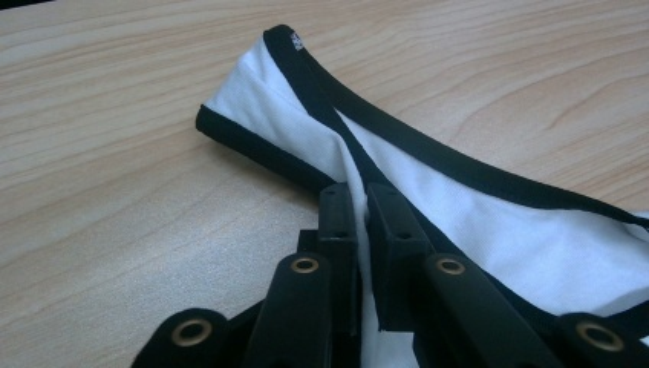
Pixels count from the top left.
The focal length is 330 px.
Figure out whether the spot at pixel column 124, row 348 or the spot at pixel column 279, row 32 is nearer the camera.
The spot at pixel column 124, row 348
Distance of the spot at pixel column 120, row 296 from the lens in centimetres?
Approx. 10.0 cm
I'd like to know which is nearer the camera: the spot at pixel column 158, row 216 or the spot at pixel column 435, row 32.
The spot at pixel column 158, row 216
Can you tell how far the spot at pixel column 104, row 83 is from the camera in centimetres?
Approx. 13.6 cm
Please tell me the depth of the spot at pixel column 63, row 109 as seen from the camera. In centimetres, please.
Approx. 12.9 cm
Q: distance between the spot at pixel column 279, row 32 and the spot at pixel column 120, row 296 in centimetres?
Approx. 10.5 cm
